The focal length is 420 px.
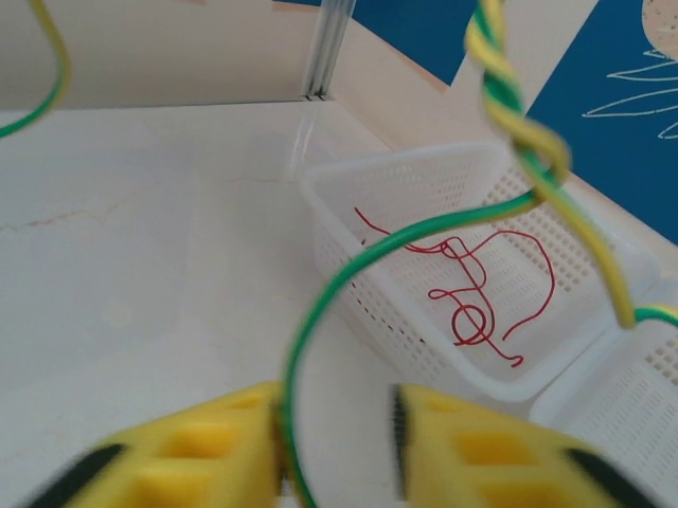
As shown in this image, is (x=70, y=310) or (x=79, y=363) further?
(x=70, y=310)

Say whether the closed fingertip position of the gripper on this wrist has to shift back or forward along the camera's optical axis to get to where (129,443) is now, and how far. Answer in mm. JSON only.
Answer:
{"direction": "back", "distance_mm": 29}

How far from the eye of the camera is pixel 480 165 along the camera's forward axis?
0.563 m

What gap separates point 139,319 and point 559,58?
0.539 m

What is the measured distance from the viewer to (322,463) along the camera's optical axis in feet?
1.005

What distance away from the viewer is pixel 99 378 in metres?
0.303

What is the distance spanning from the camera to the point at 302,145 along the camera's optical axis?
62.0cm

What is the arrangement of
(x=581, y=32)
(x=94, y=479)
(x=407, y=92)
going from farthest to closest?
(x=407, y=92) > (x=581, y=32) > (x=94, y=479)

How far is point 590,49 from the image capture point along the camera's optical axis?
467 millimetres

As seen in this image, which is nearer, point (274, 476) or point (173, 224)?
point (274, 476)

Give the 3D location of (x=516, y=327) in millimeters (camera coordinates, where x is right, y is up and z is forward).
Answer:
(198, -81, 456)

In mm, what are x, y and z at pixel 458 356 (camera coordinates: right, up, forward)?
(82, -69, 280)

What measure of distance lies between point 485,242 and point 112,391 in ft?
1.516

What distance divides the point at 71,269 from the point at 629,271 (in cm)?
56.7

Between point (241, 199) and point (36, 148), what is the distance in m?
0.226

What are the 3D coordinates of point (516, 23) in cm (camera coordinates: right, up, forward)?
(22.6, 29.1, 52.0)

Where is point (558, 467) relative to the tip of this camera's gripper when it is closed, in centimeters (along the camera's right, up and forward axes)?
(3.1, 0.3, -3.4)

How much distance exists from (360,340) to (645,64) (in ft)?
1.358

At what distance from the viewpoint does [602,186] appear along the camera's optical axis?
19.36 inches

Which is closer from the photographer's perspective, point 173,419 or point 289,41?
point 173,419

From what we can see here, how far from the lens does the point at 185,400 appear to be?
31.0 cm

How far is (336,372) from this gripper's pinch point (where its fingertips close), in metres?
0.279

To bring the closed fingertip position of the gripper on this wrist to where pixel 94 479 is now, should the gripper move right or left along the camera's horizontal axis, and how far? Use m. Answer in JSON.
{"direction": "left", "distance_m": 0.035}

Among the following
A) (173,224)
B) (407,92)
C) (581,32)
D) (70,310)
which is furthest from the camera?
(407,92)

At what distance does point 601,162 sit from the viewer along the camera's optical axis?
486 mm

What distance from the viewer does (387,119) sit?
0.721 m

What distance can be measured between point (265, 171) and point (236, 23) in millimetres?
283
